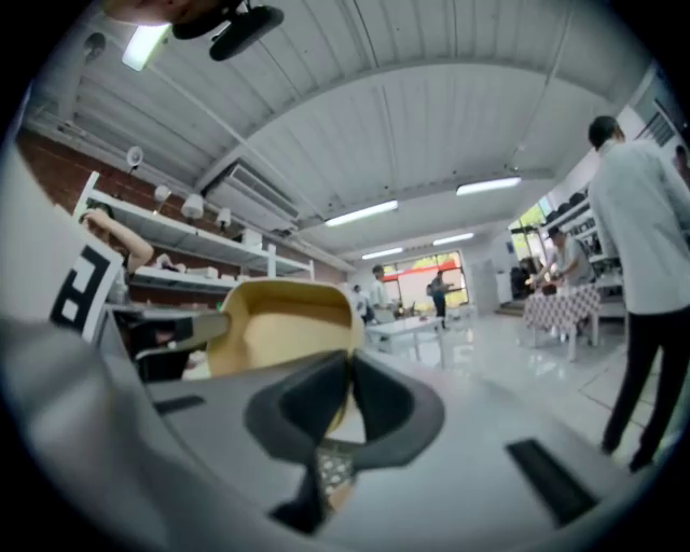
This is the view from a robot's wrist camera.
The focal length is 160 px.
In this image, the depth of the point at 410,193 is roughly 253.6 centimetres.
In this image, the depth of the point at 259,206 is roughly 200.2 centimetres.
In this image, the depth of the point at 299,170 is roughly 194.8 centimetres.
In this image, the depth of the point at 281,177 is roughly 167.6 centimetres.
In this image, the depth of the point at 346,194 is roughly 258.8 centimetres.
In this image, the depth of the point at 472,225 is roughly 366.4 centimetres.
